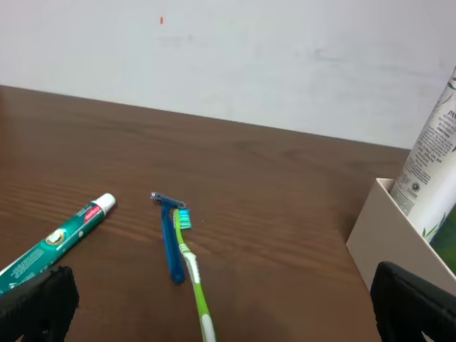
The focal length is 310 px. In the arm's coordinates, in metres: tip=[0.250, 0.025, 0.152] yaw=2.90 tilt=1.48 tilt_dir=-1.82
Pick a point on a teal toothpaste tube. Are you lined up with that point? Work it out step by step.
Teal toothpaste tube: pixel (42, 255)
Going straight down, the gripper lands: below the picture
Error right in the picture ≈ -0.140 m
Error up in the picture ≈ 0.135 m
Picture right, in the arm's axes = (cos(yaw), sin(yaw)) = (cos(2.90), sin(2.90)) = (-0.971, 0.239)
Picture up, in the arm's axes = (-sin(yaw), cos(yaw)) = (-0.239, -0.971)
Move = error right × picture right + error up × picture up = -0.140 × (-0.971, 0.239) + 0.135 × (-0.239, -0.971) = (0.104, -0.165) m
New position = tip + move = (0.250, 0.025) + (0.104, -0.165) = (0.354, -0.140) m
Length of the move = √(0.104² + (-0.165)²) = 0.195 m
Lined up (within 0.02 m)? 0.195 ≥ 0.02, so no
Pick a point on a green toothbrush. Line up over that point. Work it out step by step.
Green toothbrush: pixel (181, 213)
Going straight down, the gripper lands: below the picture
Error right in the picture ≈ -0.022 m
Error up in the picture ≈ 0.215 m
Picture right, in the arm's axes = (cos(yaw), sin(yaw)) = (cos(2.90), sin(2.90)) = (-0.971, 0.239)
Picture up, in the arm's axes = (-sin(yaw), cos(yaw)) = (-0.239, -0.971)
Move = error right × picture right + error up × picture up = -0.022 × (-0.971, 0.239) + 0.215 × (-0.239, -0.971) = (-0.030, -0.214) m
New position = tip + move = (0.250, 0.025) + (-0.030, -0.214) = (0.220, -0.189) m
Length of the move = √((-0.030)² + (-0.214)²) = 0.216 m
Already lined up (within 0.02 m)? 0.216 ≥ 0.02, so no
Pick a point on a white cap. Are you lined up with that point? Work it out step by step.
White cap: pixel (106, 200)
Going straight down, the gripper lands: below the picture
Error right in the picture ≈ -0.106 m
Error up in the picture ≈ 0.213 m
Picture right, in the arm's axes = (cos(yaw), sin(yaw)) = (cos(2.90), sin(2.90)) = (-0.971, 0.239)
Picture up, in the arm's axes = (-sin(yaw), cos(yaw)) = (-0.239, -0.971)
Move = error right × picture right + error up × picture up = -0.106 × (-0.971, 0.239) + 0.213 × (-0.239, -0.971) = (0.052, -0.232) m
New position = tip + move = (0.250, 0.025) + (0.052, -0.232) = (0.302, -0.207) m
Length of the move = √(0.052² + (-0.232)²) = 0.238 m
Lined up (within 0.02 m)? 0.238 ≥ 0.02, so no
